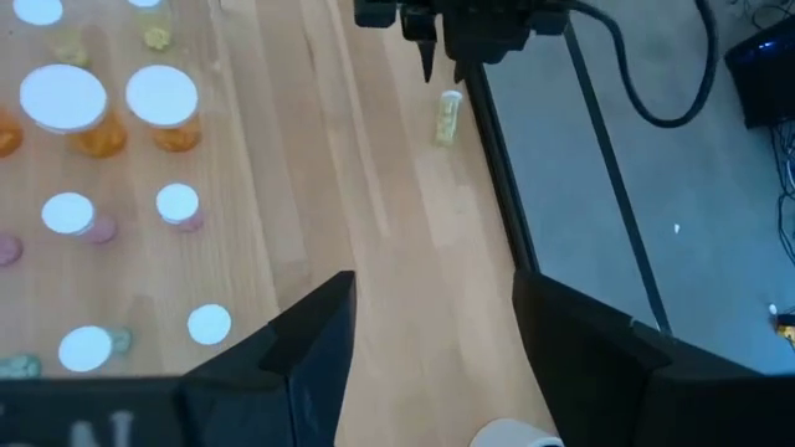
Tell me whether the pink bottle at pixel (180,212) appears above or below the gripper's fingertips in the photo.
In the photo, the pink bottle at pixel (180,212) is above the gripper's fingertips.

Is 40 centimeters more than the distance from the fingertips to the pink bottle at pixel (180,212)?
yes

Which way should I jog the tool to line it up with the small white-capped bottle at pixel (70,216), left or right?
The answer is left.

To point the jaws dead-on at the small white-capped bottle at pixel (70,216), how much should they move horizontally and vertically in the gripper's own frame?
Go 21.7 centimeters left and 2.9 centimeters down.

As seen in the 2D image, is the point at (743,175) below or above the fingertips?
The point at (743,175) appears above the fingertips in the 2D image.

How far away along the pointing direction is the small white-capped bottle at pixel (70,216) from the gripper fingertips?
14.2 centimeters or so.

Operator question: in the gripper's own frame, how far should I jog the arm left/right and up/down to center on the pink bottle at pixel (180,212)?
You'd move 15.8 centimeters left and 3.5 centimeters down.

